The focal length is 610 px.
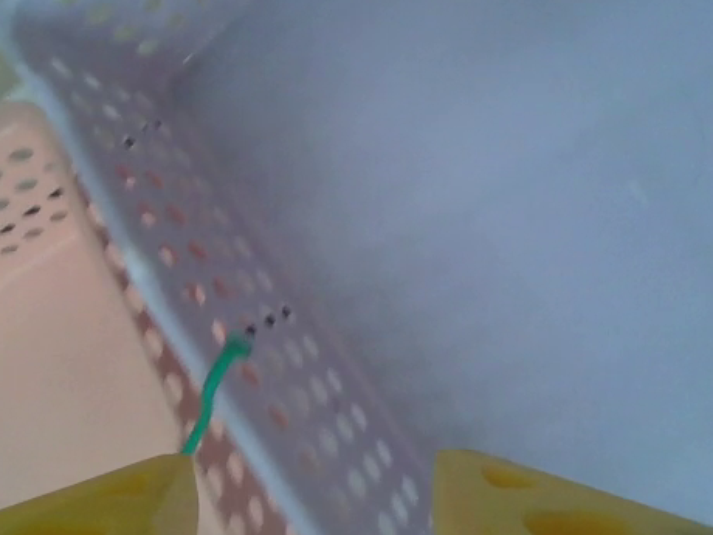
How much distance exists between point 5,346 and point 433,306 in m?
0.199

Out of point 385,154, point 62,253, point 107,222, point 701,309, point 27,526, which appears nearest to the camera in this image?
point 27,526

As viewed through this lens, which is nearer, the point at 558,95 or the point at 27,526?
the point at 27,526

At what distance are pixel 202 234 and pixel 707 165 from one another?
166mm

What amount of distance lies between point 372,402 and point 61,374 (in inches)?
5.66

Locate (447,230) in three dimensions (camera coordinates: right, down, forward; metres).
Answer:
(0.032, -0.014, 0.225)

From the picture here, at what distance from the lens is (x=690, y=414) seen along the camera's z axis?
8.13 inches

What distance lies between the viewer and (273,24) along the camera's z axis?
0.241 m

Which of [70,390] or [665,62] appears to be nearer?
[665,62]

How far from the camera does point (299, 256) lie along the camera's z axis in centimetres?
23.8

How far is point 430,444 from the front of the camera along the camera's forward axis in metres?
0.226

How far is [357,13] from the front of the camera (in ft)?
0.766

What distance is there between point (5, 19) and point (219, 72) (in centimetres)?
8.6

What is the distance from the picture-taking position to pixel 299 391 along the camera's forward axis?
0.191 meters

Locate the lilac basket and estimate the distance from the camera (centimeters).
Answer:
(549, 160), 21.7 centimeters

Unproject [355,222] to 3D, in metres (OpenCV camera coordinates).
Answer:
(-0.001, -0.017, 0.233)

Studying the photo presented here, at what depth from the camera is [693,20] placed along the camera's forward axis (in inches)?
8.15

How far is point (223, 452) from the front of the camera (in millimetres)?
176
